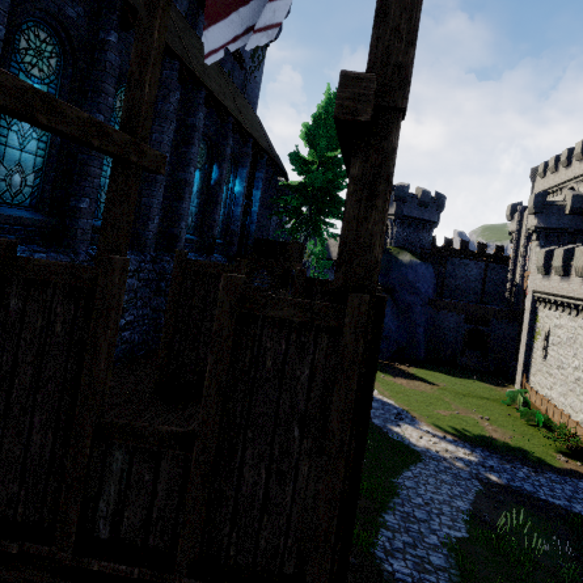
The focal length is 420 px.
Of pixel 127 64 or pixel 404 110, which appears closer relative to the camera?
pixel 404 110

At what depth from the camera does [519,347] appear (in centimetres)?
3653

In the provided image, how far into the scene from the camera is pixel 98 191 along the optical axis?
11.1 meters

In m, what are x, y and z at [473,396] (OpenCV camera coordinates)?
(13.49, 7.65, 30.51)

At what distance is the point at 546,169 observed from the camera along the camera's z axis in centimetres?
4530

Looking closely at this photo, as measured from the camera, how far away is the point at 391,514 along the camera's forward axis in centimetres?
1329

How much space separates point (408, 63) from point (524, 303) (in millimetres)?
39078

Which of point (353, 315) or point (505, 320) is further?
point (505, 320)

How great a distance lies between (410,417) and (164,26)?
2382 centimetres

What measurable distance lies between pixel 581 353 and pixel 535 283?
8179 mm

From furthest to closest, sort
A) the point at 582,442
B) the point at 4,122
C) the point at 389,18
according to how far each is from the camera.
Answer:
the point at 582,442 → the point at 4,122 → the point at 389,18

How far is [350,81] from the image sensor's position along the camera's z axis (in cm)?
270

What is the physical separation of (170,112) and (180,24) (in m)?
4.54

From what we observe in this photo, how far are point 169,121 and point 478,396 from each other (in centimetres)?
2822

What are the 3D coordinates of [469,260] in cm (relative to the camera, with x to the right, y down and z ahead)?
(2077, -364, 4644)

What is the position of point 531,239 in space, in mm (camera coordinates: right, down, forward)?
(24215, -5219, 39348)

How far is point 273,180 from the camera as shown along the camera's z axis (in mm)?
27289

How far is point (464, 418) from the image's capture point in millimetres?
25945

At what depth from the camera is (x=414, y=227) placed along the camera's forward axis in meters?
45.0

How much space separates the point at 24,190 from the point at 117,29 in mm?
4277

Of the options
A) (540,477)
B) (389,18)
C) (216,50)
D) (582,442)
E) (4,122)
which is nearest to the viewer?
(389,18)

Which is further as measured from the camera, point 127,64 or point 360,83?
point 127,64

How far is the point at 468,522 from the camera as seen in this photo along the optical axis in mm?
13755
